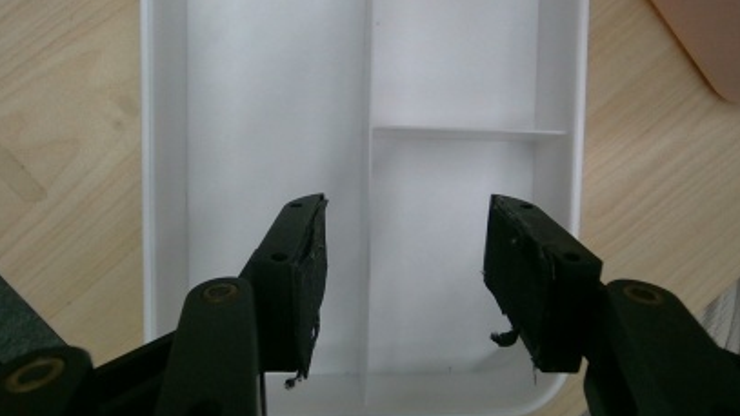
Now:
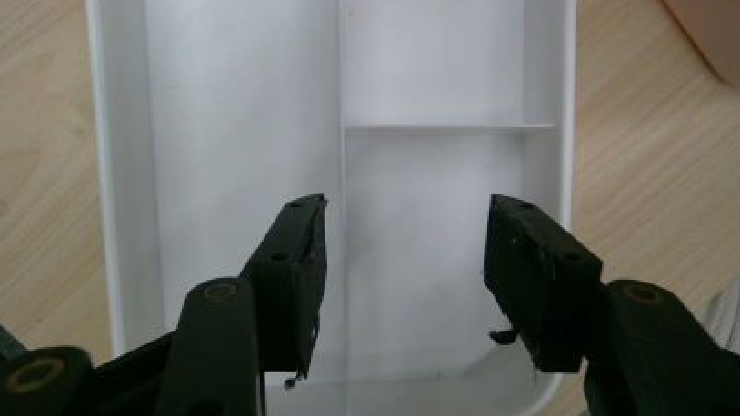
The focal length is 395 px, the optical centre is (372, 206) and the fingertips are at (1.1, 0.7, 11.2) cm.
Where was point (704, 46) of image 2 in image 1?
[703, 65]
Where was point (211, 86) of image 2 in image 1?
[245, 85]
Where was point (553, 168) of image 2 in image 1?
[564, 172]
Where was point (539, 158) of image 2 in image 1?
[550, 164]
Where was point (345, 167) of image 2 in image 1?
[371, 165]
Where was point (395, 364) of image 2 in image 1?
[410, 356]
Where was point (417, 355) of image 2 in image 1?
[429, 349]
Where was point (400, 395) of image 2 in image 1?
[414, 386]
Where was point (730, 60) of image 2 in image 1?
[726, 79]
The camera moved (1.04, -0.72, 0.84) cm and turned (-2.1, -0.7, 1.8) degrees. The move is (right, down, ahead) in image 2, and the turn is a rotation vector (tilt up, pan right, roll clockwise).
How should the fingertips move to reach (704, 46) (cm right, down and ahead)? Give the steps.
Same point in image 1: (703, 65)
Lens distortion: small, but there's too little parallax to triangulate reliably
Estimated depth ≈ 15.6 cm
Right of the camera ≈ 13.3 cm
Down from the camera ≈ -6.4 cm
From the fingertips = (right, down, depth) − fingertips = (13.3, -6.4, 15.6) − (1.1, 0.7, 11.2) = (12.2, -7.1, 4.4) cm
Between the fingers? no
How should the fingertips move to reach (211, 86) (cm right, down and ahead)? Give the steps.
Same point in image 1: (245, 85)
Lens distortion: small
Corrected for the turn = (245, 85) rotated by (2.1, 0.7, -1.8) degrees = (245, 74)
Parallax in x = 245 − 211 = 34 px
Pixels from centre = 245 − 372 = -127 px
Depth = (focal length × move right − pixels from centre × move ahead) ÷ parallax = (395 × 1.04 − (-127) × 0.84) ÷ 34 = (410.8 − (-106.68)) ÷ 34 = 517.48 ÷ 34 = 15.2 cm
Right of the camera = (x − centre x) × depth ÷ focal length = (211 − 372) × 15.2 ÷ 395 = -6.2 cm
Down from the camera = (y − centre y) × depth ÷ focal length = (86 − 206) × 15.2 ÷ 395 = -4.6 cm
From the fingertips = (right, down, depth) − fingertips = (-6.2, -4.6, 15.2) − (1.1, 0.7, 11.2) = (-7.3, -5.3, 4.0) cm
Between the fingers? no
